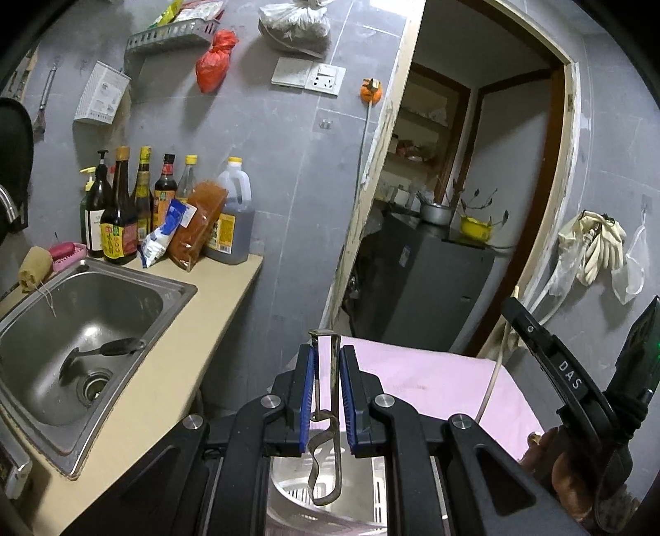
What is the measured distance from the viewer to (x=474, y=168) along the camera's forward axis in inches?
55.85

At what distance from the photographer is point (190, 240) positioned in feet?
1.640

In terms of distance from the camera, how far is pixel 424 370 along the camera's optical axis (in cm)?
40.7

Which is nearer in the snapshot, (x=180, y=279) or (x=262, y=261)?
(x=180, y=279)

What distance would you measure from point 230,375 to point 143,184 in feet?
2.375

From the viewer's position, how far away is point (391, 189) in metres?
1.802

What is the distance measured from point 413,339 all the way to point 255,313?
0.894 meters

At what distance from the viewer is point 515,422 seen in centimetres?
32.6

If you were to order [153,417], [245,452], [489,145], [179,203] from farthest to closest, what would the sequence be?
[489,145] → [179,203] → [153,417] → [245,452]

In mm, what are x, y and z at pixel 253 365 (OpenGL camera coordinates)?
(-260, -282, -861)

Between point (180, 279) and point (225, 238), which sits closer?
point (180, 279)

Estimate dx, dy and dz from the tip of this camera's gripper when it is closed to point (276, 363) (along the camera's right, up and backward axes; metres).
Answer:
(-0.174, -0.233, -0.727)

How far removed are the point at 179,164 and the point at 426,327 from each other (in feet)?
4.244

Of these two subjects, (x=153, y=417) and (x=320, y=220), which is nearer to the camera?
(x=153, y=417)

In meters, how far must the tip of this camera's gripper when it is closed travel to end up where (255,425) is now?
0.067

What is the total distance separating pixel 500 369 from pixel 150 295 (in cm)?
78.4

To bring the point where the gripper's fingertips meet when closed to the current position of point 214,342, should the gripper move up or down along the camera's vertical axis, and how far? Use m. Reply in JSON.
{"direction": "down", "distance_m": 0.048}

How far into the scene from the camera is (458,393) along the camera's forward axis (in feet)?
1.236

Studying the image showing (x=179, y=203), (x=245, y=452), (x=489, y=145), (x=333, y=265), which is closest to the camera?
(x=245, y=452)

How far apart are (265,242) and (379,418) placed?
0.635 meters

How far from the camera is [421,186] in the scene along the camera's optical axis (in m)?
1.839

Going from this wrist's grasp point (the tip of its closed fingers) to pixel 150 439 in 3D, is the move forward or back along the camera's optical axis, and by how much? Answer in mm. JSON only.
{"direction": "forward", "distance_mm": 54}

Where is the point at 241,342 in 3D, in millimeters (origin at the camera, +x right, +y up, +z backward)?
(-286, -183, -810)

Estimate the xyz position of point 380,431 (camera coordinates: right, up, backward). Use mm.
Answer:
(17, -46, -70)

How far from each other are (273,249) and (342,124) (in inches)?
14.81

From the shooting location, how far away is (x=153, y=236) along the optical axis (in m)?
0.476

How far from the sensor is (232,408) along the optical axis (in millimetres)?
970
